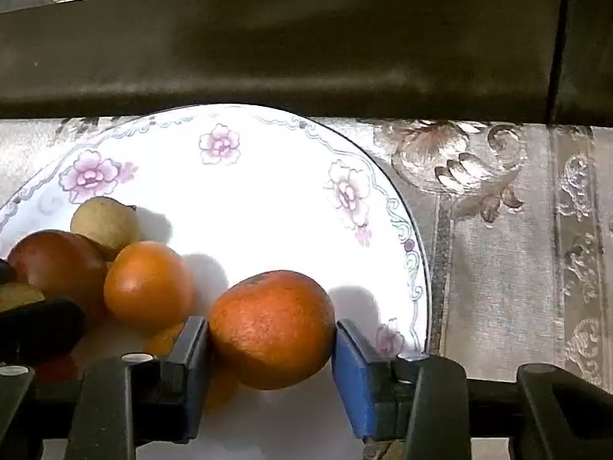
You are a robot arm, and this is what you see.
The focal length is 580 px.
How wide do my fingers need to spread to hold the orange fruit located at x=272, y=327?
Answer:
Approximately 2.9 cm.
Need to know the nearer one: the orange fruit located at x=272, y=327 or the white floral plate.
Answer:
The orange fruit.
